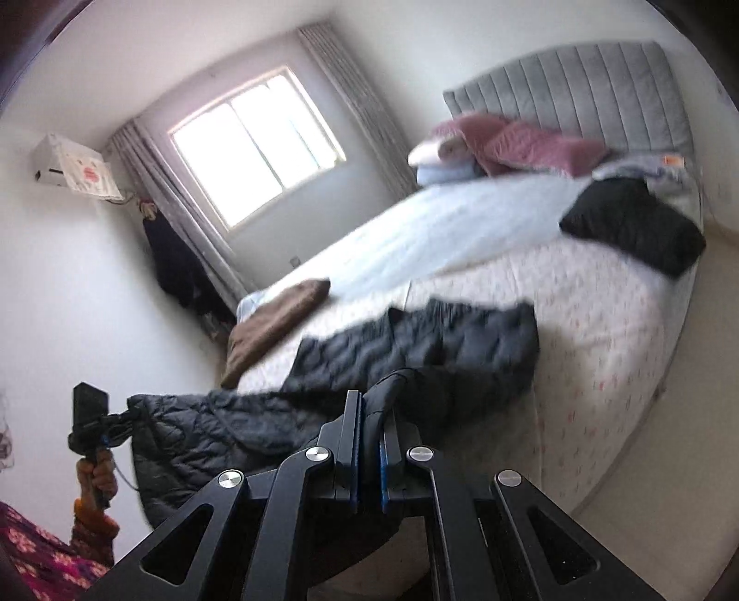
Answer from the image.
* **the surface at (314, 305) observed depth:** 104.8cm.
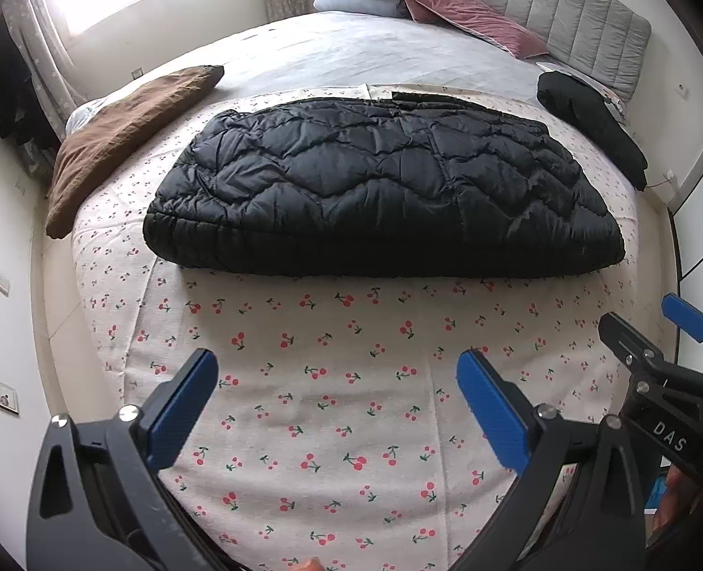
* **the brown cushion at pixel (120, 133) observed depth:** 39.1cm.
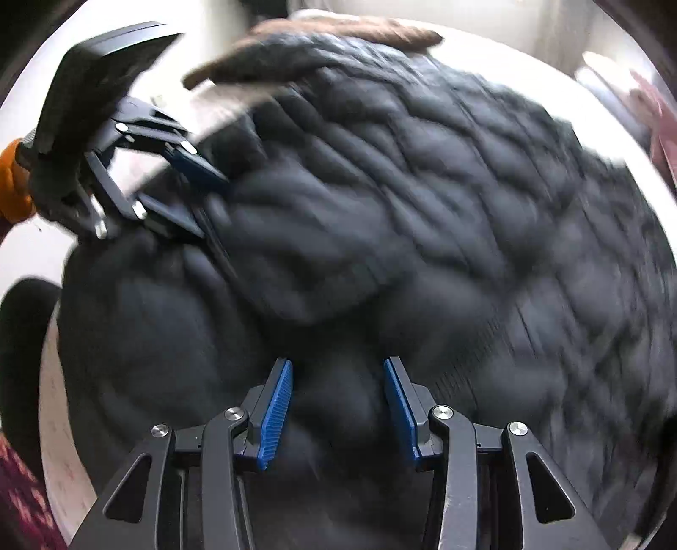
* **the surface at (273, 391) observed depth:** 9.5cm.
